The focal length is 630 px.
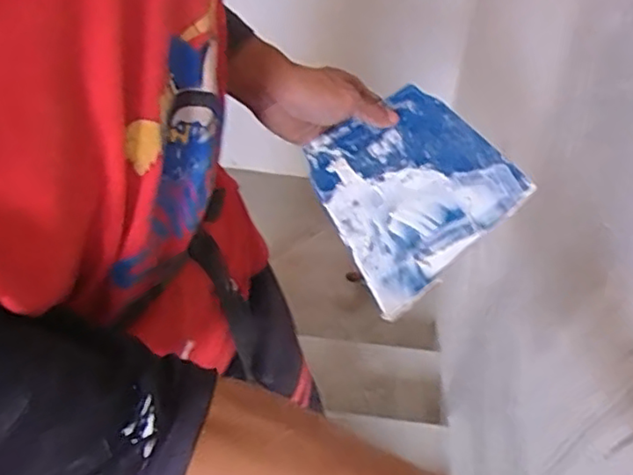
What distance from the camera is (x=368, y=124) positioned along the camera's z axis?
1.732 ft

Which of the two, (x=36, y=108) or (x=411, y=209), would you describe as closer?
(x=36, y=108)

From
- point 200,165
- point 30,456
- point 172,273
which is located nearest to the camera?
point 30,456

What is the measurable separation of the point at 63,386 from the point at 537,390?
2.197 feet

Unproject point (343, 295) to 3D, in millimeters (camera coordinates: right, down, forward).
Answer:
(82, 177, 1945)

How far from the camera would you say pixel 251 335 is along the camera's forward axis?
0.589 meters

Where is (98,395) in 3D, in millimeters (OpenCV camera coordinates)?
(-98, 71, 284)

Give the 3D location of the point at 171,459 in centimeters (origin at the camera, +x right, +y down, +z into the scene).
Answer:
(-7.3, 11.3, 32.1)

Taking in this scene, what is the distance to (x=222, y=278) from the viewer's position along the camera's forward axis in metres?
0.505

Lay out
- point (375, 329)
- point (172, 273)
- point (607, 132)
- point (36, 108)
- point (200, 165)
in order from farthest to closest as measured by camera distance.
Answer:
1. point (375, 329)
2. point (607, 132)
3. point (172, 273)
4. point (200, 165)
5. point (36, 108)

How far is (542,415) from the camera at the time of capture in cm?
78.5

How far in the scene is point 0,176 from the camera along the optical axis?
0.222m

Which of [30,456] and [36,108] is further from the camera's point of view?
[30,456]

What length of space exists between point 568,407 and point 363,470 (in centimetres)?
47.0

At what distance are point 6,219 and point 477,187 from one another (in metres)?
0.412

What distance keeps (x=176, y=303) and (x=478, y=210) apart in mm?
263

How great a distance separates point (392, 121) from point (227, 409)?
11.50 inches

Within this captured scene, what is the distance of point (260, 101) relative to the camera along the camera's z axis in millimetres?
494

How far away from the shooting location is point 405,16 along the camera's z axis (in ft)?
5.776

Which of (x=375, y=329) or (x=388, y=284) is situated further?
(x=375, y=329)

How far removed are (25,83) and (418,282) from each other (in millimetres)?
333

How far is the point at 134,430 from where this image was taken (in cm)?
30.8

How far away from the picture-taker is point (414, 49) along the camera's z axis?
176.9 cm
